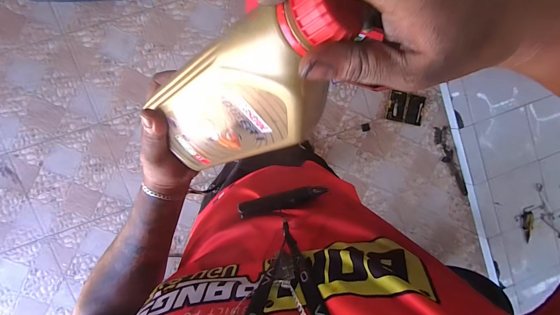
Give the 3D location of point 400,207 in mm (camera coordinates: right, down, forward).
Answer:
(631, 261, 1576)

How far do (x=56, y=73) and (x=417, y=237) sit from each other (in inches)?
74.34

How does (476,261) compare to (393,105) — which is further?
(476,261)

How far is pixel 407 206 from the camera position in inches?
61.60

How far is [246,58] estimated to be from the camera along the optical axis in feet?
0.617

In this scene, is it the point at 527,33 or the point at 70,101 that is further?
the point at 70,101

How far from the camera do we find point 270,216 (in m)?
0.377

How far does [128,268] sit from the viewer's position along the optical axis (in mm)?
378

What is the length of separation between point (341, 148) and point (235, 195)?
111.2cm

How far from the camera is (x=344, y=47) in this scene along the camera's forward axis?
0.158 meters

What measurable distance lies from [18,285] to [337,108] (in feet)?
5.341

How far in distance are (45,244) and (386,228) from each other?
1.547 metres

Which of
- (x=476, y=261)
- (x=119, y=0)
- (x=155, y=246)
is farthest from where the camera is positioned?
(x=476, y=261)

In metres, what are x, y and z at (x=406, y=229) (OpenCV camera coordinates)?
(0.663, 0.374, 1.584)

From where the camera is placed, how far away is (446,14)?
13.8 centimetres

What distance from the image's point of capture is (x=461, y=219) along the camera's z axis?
1.638 meters

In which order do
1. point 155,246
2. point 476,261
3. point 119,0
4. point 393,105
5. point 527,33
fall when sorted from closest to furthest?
1. point 527,33
2. point 155,246
3. point 119,0
4. point 393,105
5. point 476,261

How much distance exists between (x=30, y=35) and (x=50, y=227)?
814mm

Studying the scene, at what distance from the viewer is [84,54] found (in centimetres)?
129.7

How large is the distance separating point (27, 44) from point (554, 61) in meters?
1.677

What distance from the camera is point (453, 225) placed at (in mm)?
1634

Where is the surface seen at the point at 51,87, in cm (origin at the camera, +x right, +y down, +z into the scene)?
(-97.0, -29.8, 129.3)

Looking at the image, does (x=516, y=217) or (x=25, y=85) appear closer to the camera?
(x=25, y=85)
